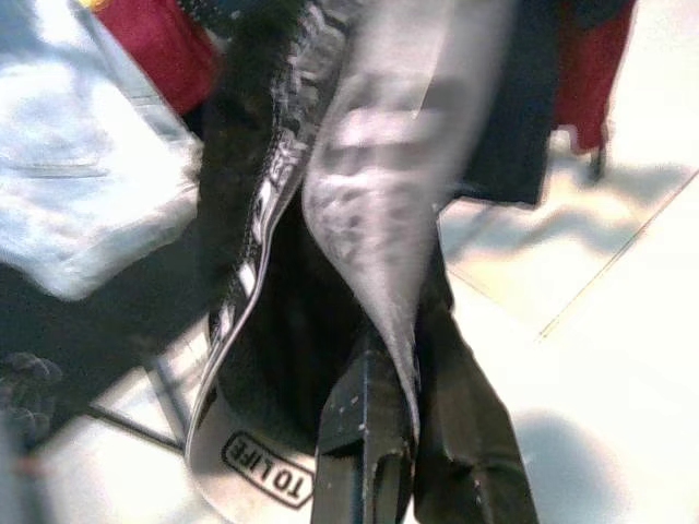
Along the camera's viewing axis, the spot at pixel (x=640, y=272) is 30.2 inches out.
The 3D distance between the spot at pixel (x=640, y=272) and the spot at pixel (x=101, y=103) comes to 32.8 inches.
Seen from the camera, of the spot at pixel (x=69, y=502) and the spot at pixel (x=35, y=127) the further one is the spot at pixel (x=69, y=502).
The spot at pixel (x=526, y=340) and the spot at pixel (x=69, y=502) sit about 35.3 inches from each other.
